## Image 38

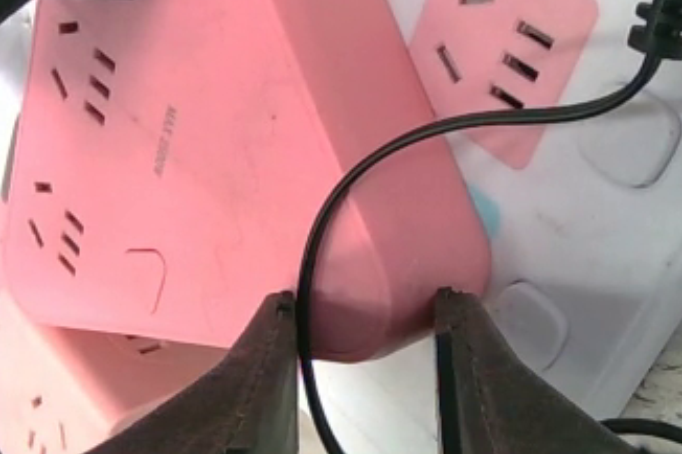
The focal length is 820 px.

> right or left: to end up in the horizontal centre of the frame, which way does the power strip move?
left
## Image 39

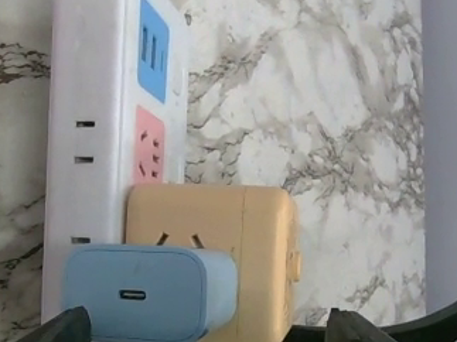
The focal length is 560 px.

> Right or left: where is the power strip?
left
